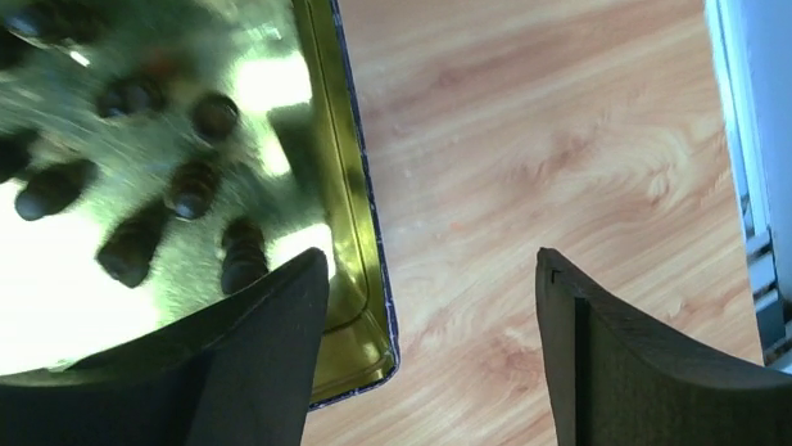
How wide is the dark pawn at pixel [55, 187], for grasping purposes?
Maybe 0.6 inches.

